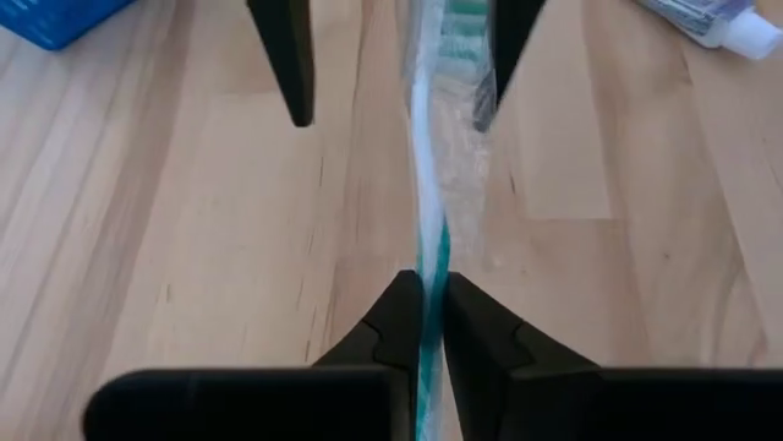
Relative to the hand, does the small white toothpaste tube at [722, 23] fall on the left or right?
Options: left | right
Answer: right
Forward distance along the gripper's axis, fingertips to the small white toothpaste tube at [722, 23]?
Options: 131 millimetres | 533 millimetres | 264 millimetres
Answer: 131 millimetres
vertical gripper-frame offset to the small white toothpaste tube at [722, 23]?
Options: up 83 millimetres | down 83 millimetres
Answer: up 83 millimetres
